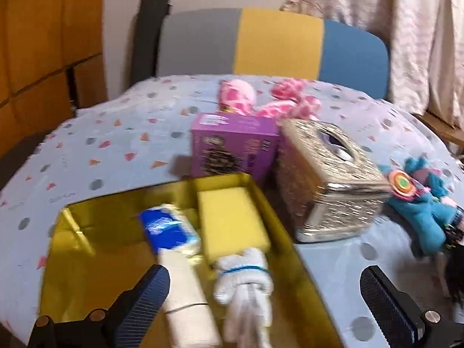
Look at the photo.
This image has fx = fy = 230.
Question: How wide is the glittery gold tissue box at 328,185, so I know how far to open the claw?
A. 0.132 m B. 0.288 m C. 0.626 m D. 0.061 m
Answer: A

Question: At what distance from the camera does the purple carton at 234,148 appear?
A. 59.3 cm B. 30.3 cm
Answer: B

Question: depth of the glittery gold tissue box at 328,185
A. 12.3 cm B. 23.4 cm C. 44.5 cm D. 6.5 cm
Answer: B

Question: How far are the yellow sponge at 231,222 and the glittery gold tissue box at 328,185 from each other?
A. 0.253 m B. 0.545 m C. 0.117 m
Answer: C

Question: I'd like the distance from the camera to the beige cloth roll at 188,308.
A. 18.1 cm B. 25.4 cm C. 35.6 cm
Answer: A

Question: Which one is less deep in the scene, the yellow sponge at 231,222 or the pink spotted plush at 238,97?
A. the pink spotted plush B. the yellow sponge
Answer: B

